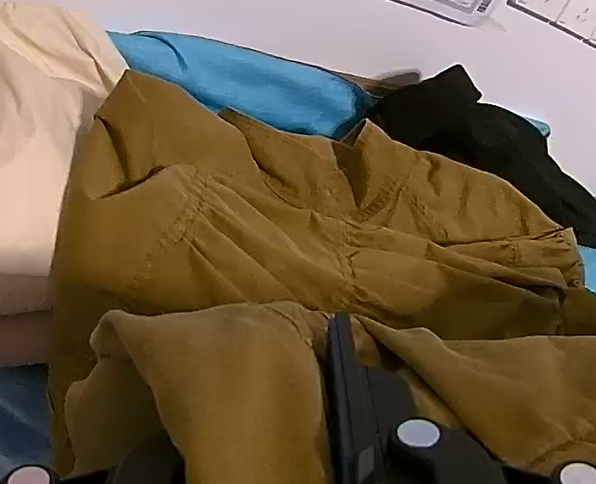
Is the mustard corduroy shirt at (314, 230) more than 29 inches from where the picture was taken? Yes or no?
no
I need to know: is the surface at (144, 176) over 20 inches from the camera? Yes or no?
no
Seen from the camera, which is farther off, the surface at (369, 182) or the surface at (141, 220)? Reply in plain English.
The surface at (369, 182), I'd say.
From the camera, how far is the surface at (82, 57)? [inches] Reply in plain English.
Close to 12.4 inches.
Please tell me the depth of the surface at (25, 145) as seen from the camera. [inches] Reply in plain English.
I'd estimate 8.6 inches.
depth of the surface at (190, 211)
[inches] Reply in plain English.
It's 9.8 inches away.
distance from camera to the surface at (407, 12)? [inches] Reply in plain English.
The depth is 18.2 inches.
